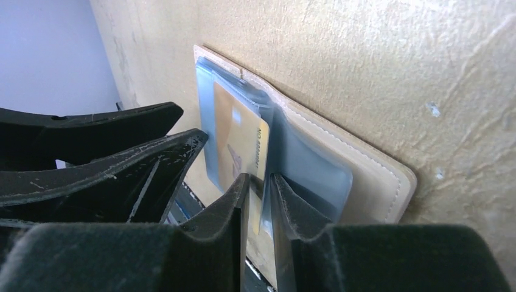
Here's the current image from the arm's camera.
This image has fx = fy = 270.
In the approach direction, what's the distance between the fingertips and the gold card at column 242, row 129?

16 mm

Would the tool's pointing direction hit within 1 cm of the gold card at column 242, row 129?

no

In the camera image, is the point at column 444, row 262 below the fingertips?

yes

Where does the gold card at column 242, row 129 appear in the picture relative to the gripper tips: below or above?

above

